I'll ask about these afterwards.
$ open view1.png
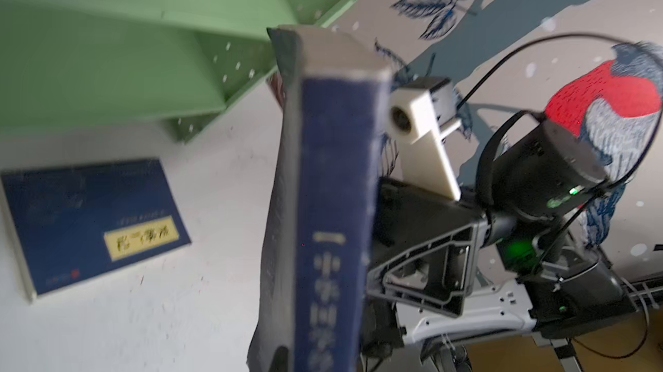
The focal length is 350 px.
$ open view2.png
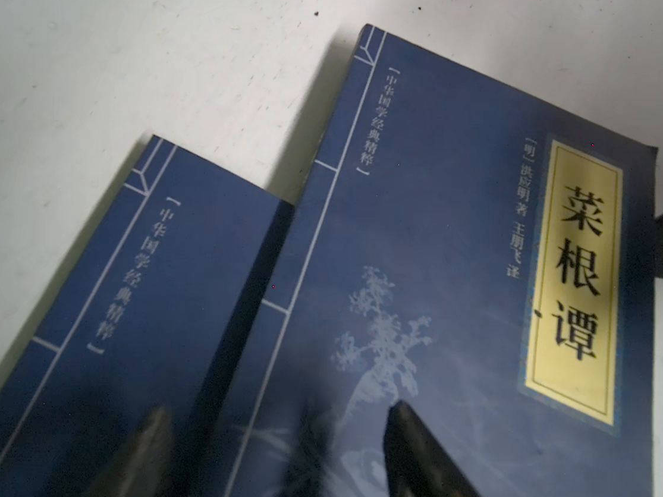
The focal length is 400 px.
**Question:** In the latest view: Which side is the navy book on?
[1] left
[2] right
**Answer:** [2] right

